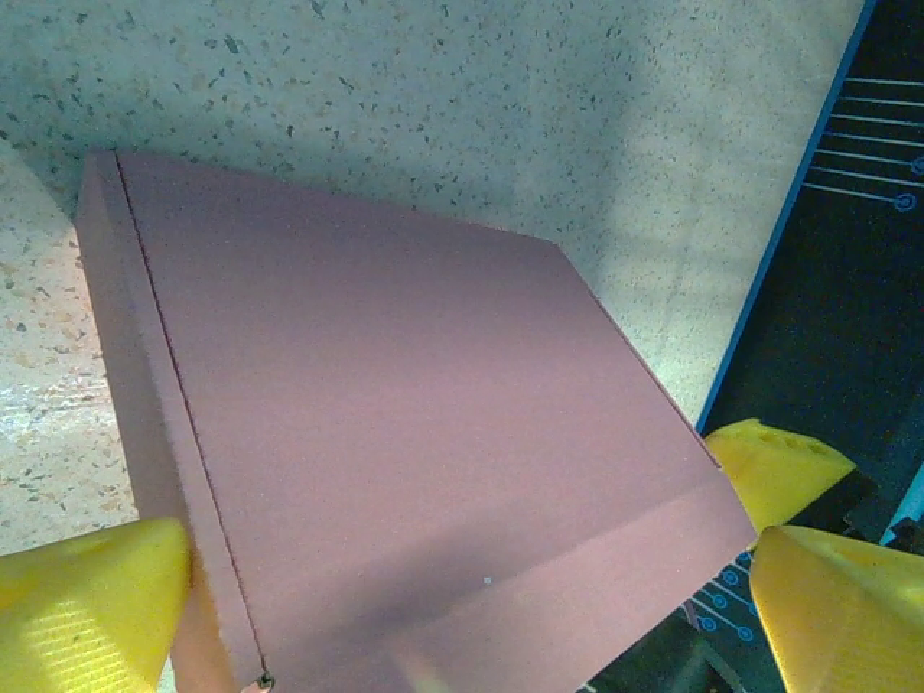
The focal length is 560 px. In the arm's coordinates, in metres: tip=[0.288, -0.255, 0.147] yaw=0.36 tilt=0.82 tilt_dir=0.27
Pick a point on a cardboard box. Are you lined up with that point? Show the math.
Cardboard box: pixel (425, 468)
Going straight down, the gripper lands at: (326, 440)
Error right in the image ≈ 0.018 m
Error up in the image ≈ -0.014 m
Image right, in the arm's axes = (cos(yaw), sin(yaw)) = (cos(0.36), sin(0.36)) = (0.936, 0.352)
Image up, in the arm's axes = (-sin(yaw), cos(yaw)) = (-0.352, 0.936)
Move = error right · image right + error up · image up = 0.018 · (0.936, 0.352) + (-0.014) · (-0.352, 0.936) = (0.022, -0.007) m
New position = tip + move = (0.288, -0.255) + (0.022, -0.007) = (0.310, -0.262) m
Distance to move = √(0.022² + (-0.007)²) = 0.023 m
Lined up (within 0.02 m)? 0.023 ≥ 0.02, so no
